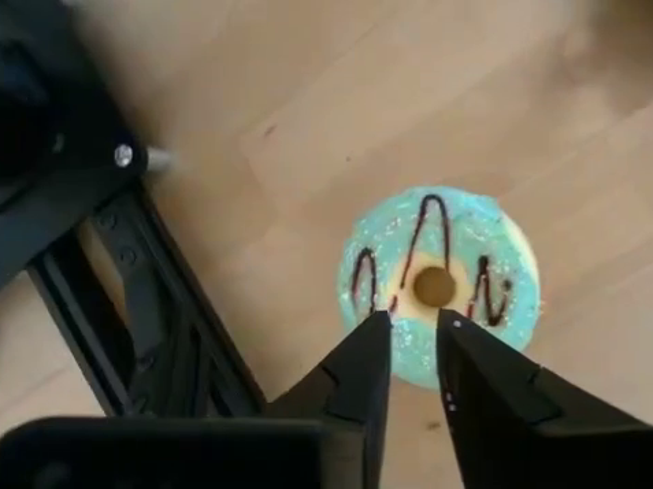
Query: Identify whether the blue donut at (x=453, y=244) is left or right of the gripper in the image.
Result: right
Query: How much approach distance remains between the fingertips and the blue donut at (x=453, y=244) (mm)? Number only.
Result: 66
